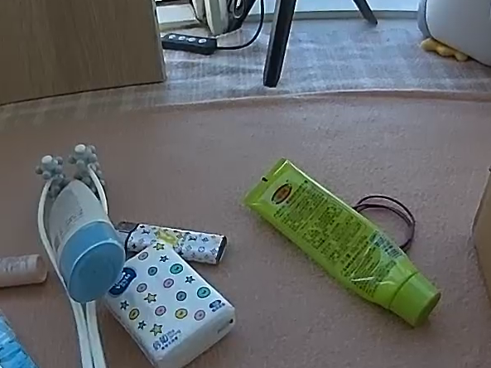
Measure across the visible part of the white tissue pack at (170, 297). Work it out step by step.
Physical span ≈ 5.5 cm
Opposite edges: (127, 332), (199, 274)
Apparent span = √((199 - 127)² + (332 - 274)²) = 92 px
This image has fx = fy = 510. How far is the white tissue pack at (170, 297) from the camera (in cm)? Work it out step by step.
Depth = focal length × physical span / apparent span = 510 × 5.5 / 92 = 30.5 cm
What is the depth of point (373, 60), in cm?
51.3
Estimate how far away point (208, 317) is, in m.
0.290
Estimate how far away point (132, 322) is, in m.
0.295
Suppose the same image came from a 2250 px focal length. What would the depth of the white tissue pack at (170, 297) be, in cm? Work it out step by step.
Depth = focal length × physical span / apparent span = 2250 × 5.5 / 92 = 134.5 cm
